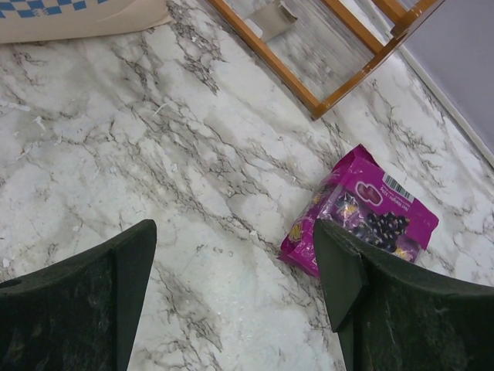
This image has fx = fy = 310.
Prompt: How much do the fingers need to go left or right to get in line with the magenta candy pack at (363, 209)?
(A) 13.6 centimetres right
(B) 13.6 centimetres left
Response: A

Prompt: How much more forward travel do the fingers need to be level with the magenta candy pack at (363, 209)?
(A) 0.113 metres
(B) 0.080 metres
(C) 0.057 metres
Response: A

